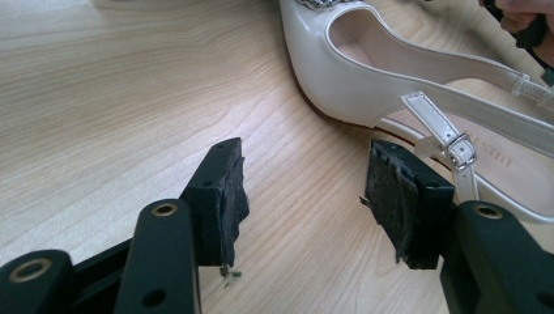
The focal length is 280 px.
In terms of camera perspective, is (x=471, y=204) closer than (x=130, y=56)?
Yes

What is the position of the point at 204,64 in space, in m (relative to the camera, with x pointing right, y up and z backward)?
(-0.046, 0.058, -0.179)

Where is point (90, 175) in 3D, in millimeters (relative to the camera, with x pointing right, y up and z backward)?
(-84, -8, -127)

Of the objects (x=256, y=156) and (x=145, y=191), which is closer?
(x=145, y=191)

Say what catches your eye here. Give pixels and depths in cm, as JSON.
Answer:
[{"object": "small metal buckle", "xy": [460, 148], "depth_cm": 12.5}]

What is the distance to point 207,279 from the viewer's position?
12.8 centimetres

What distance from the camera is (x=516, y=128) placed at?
114mm

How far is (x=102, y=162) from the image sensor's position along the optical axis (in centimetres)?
13.2

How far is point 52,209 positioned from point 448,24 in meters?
0.44

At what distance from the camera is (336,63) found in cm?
17.1

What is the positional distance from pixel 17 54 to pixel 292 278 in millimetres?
174

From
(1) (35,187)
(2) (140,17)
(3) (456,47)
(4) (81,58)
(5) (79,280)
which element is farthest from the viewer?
(3) (456,47)

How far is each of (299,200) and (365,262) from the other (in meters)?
0.05

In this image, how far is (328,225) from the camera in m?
0.17

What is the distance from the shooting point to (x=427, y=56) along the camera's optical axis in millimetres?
186

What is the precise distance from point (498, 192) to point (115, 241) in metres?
0.18

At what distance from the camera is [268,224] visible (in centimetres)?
15.1

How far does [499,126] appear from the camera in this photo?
4.65 inches
